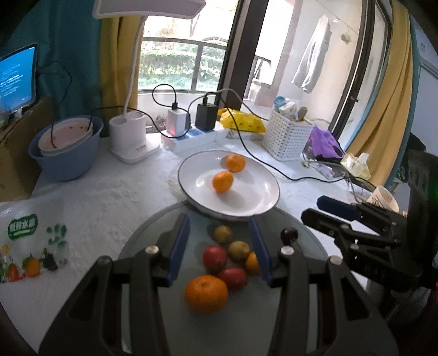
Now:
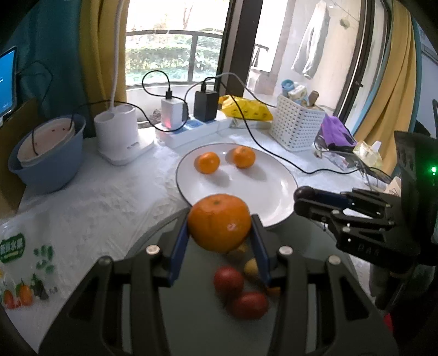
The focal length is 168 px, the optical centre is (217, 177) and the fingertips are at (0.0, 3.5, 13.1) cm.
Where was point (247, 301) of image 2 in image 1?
[229, 275]
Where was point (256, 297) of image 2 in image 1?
[237, 272]
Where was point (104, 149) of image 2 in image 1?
[116, 149]
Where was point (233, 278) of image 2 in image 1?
[219, 254]
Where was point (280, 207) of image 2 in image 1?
[262, 204]
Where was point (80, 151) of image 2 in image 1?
[96, 149]
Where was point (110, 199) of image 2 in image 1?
[121, 190]
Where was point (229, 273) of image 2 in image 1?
[215, 250]
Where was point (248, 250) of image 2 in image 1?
[233, 234]
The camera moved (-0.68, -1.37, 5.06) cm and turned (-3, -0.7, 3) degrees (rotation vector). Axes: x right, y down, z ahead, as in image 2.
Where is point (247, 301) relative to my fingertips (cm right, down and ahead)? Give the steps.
Match in image 1: (229, 275)
Lens distortion: too large to triangulate
Estimated depth ≈ 11.6 cm
Right of the camera ≈ 2.6 cm
Down from the camera ≈ 10.8 cm
Offset = (right, down, depth) − fingertips = (2.6, 10.8, 11.6) − (0.0, 3.5, 13.1) = (2.6, 7.3, -1.5) cm
Between the fingers? no
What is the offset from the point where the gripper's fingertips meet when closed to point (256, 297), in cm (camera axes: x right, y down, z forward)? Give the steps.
Match in image 1: (237, 272)
Lens distortion: too large to triangulate
Estimated depth ≈ 12.0 cm
Right of the camera ≈ 3.5 cm
Down from the camera ≈ 10.8 cm
Offset = (right, down, depth) − fingertips = (3.5, 10.8, 12.0) − (0.0, 3.5, 13.1) = (3.5, 7.3, -1.1) cm
Between the fingers? no
